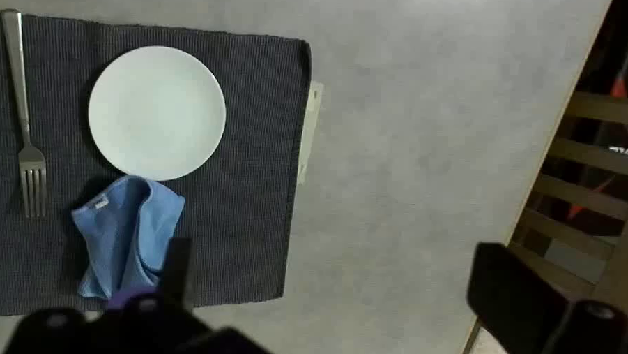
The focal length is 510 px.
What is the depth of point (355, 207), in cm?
63.9
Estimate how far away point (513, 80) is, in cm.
61.5
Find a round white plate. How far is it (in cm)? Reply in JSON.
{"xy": [157, 112], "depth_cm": 53.0}
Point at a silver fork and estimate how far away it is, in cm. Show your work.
Location: (17, 75)
Edge pixels: (14, 10), (37, 217)
Size in the image = sqrt((37 - 14)^2 + (217 - 10)^2) = 208 px
Physical size ≈ 20.9 cm
Distance from the camera = focal length * physical size / size in the image = 510 * 20.9 / 208 = 51.2 cm
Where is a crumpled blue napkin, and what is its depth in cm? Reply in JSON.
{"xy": [127, 232], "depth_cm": 55.9}
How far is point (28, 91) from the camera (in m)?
0.50
